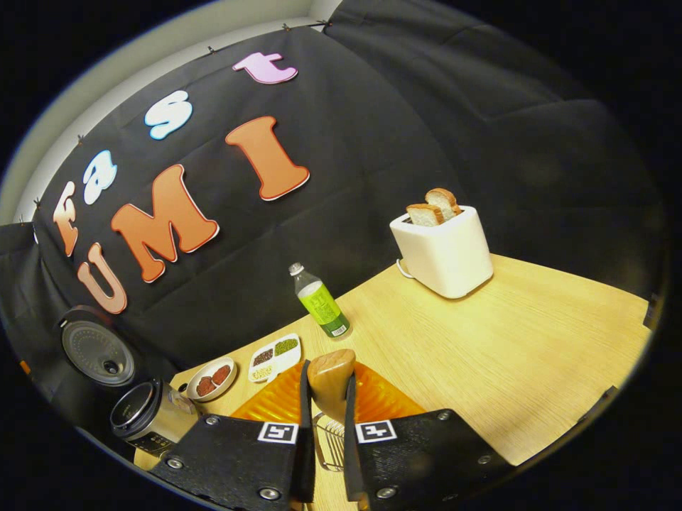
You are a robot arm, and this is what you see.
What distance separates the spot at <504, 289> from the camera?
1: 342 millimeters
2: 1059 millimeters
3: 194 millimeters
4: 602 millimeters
1

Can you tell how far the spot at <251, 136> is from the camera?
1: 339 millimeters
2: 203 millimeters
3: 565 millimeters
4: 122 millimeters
3

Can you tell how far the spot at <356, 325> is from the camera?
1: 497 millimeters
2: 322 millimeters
1

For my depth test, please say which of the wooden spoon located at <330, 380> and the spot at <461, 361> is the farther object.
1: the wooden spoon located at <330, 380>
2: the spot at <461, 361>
2

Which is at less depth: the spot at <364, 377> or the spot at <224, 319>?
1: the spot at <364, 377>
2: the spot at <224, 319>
1

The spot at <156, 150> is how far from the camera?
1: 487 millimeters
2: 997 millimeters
1

